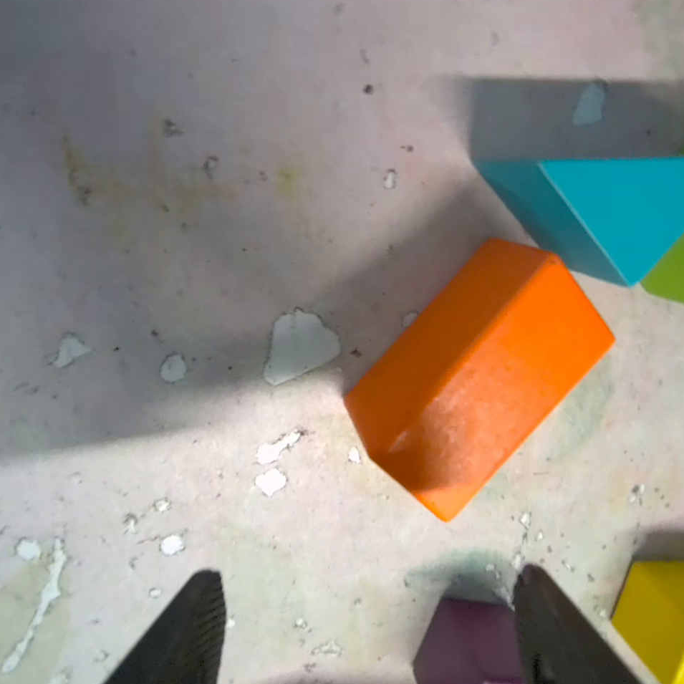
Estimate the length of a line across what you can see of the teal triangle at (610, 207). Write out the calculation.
Real size ≈ 2.7 cm
Opposite edges: (610, 159), (612, 282)
Apparent size = √((612 − 610)² + (282 − 159)²) = 123 px
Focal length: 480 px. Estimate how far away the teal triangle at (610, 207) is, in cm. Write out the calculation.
Depth = focal length × real size / apparent size = 480 × 2.7 / 123 = 10.5 cm
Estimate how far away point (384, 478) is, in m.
0.140
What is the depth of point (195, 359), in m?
0.118
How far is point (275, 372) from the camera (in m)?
0.124
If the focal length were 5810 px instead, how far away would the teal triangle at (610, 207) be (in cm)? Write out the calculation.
Depth = focal length × real size / apparent size = 5810 × 2.7 / 123 = 127.5 cm
